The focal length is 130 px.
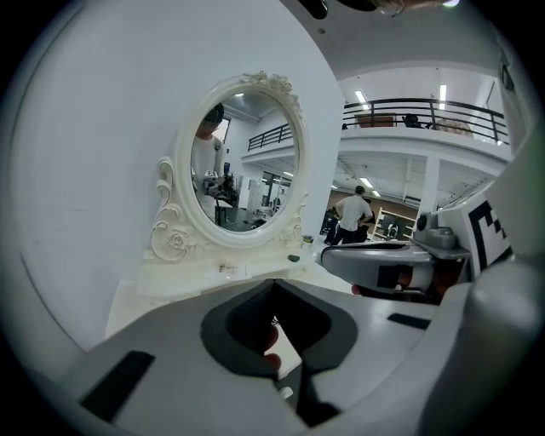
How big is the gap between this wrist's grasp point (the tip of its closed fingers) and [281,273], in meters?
0.536

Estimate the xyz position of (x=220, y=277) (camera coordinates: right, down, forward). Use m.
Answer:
(-0.165, 0.190, 0.368)

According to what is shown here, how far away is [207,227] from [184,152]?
0.784ft

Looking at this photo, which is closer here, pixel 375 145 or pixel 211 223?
pixel 211 223

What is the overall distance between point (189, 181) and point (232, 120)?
0.255m

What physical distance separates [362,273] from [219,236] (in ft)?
1.391

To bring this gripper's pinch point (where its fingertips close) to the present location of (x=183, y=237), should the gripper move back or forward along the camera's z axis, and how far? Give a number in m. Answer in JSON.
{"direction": "forward", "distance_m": 0.238}

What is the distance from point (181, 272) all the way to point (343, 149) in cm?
335.7

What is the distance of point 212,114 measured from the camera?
0.313m

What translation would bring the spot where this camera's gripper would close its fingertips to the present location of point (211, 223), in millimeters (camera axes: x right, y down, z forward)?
(-211, -31, 295)

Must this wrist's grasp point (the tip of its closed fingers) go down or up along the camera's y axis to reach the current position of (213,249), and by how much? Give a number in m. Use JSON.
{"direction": "down", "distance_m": 0.066}

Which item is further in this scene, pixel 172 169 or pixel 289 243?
pixel 289 243

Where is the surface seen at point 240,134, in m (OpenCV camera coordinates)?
(-0.116, -0.297, 0.412)

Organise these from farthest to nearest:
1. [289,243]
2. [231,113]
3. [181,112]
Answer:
[289,243], [231,113], [181,112]

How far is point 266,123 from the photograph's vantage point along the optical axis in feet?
1.484

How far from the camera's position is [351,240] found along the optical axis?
2686 mm

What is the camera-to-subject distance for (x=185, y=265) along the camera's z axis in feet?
1.222

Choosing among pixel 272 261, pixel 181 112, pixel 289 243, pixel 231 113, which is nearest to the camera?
pixel 181 112

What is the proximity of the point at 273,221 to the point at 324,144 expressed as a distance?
0.556 meters

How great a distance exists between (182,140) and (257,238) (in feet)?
1.421

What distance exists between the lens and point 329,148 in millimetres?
729

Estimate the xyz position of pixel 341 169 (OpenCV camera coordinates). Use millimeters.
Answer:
(2384, -1654, 3964)

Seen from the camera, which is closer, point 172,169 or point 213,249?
point 172,169

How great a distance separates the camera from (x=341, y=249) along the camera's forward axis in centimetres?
10.0

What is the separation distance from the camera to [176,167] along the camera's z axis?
29.2 cm

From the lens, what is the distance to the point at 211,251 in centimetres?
43.0

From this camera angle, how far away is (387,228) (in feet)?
12.796
